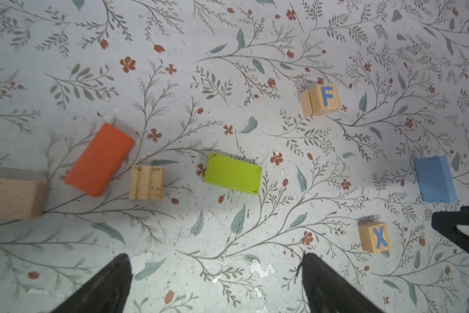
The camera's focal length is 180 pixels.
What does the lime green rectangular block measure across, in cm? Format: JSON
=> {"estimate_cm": 3.0}
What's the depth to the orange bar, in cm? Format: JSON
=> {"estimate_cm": 16.6}
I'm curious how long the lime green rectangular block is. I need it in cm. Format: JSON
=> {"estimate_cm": 6.1}
